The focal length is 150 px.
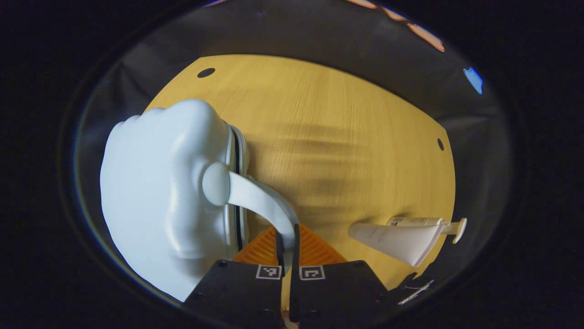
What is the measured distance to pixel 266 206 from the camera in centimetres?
12.7

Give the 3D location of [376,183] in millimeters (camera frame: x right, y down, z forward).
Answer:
(182, 38, 277)

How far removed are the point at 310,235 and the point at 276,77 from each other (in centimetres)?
39.7

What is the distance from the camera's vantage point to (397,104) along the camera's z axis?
366 millimetres

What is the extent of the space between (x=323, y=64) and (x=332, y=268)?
0.52m

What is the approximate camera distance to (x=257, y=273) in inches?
2.37

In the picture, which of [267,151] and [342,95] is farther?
[342,95]

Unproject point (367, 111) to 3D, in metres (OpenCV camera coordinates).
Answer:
(0.204, -0.174, 0.329)

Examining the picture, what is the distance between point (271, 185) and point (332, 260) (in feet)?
0.59

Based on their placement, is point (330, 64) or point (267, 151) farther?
point (330, 64)

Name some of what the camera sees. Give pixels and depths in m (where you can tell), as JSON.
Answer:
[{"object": "light wooden table", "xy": [346, 119], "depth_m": 0.309}, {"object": "white tube", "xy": [392, 237]}, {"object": "pale suitcase", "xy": [159, 192]}]

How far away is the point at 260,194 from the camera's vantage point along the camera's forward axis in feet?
0.42

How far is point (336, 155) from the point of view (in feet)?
0.92

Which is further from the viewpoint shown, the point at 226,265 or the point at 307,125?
the point at 307,125

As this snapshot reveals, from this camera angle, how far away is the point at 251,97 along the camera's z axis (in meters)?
0.29

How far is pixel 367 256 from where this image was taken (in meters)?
0.24

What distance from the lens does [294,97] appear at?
30.4 centimetres

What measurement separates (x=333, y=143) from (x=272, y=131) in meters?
0.13
